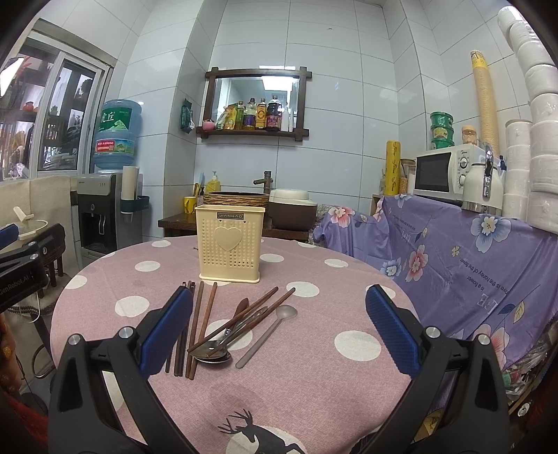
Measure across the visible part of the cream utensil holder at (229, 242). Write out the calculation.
True size ~ 13.1 cm
Edge pixels: (198, 241), (260, 245)
Size in the image = sqrt((260 - 198)**2 + (245 - 241)**2) = 62 px
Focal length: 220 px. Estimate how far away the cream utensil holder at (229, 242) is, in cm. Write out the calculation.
Depth = focal length * true size / size in the image = 220 * 13.1 / 62 = 46.5 cm
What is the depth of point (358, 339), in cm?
27.0
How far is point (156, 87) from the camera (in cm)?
93.5
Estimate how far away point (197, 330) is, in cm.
26.9
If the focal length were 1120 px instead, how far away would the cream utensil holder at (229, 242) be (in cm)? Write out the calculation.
Depth = focal length * true size / size in the image = 1120 * 13.1 / 62 = 236.6 cm
